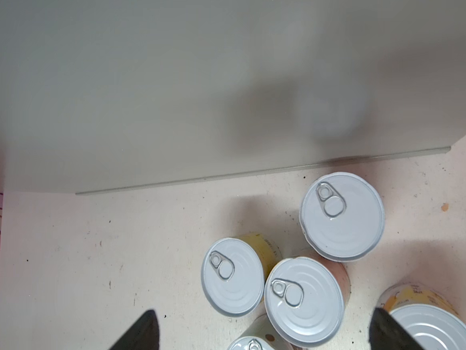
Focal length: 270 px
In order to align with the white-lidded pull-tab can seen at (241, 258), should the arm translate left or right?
Left
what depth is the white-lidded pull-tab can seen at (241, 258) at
10.9 inches
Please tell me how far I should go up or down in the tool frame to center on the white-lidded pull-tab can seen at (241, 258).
Down by 4.4 inches
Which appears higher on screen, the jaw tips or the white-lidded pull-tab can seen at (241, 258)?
The white-lidded pull-tab can seen at (241, 258)
